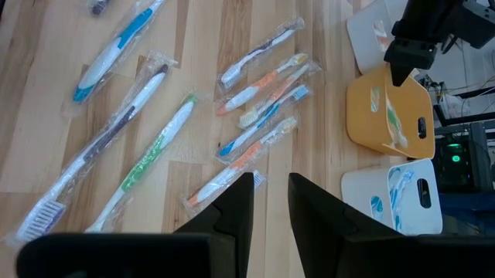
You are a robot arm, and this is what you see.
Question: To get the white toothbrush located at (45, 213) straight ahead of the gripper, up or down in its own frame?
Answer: Down.

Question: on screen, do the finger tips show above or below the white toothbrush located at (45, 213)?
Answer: Above.

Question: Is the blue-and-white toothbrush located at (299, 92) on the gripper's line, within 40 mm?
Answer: No.

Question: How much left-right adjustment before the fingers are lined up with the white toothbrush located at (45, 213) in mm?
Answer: 160 mm to the left.

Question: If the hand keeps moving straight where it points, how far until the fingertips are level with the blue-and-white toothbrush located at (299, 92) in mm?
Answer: About 273 mm.

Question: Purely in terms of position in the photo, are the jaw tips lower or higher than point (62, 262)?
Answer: Higher.

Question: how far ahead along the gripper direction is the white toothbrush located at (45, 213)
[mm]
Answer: About 56 mm.

